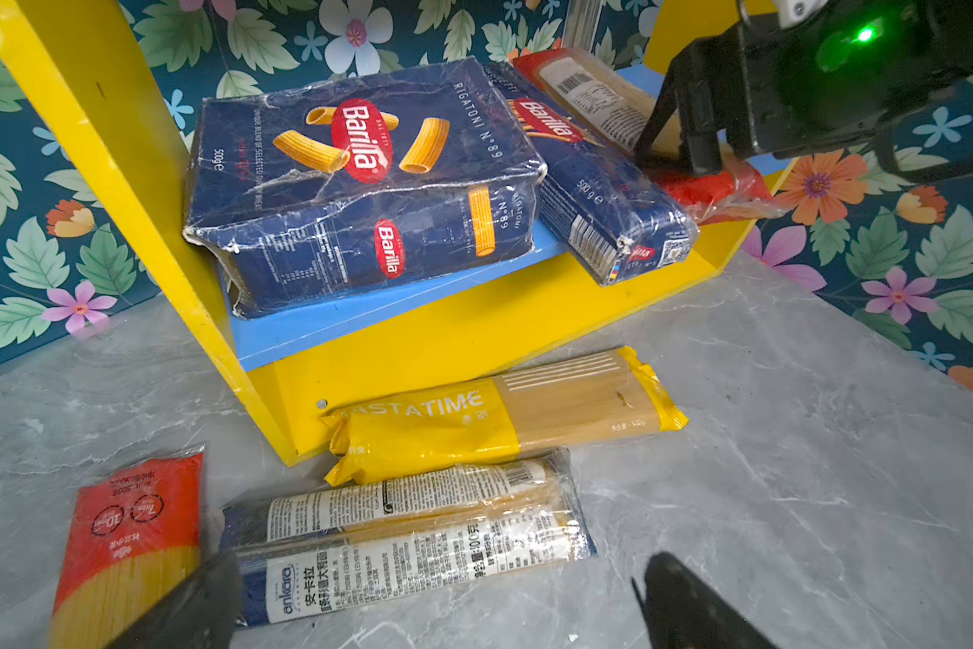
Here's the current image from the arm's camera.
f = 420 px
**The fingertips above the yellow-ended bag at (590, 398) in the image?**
No.

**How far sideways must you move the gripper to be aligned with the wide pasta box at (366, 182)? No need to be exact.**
My estimate is 4 cm left.

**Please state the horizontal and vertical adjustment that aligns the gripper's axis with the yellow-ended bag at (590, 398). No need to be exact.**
It's 13 cm right and 12 cm down.

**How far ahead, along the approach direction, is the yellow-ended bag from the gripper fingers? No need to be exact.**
Around 24 cm to go.

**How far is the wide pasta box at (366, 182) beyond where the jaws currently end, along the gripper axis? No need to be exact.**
Approx. 19 cm.

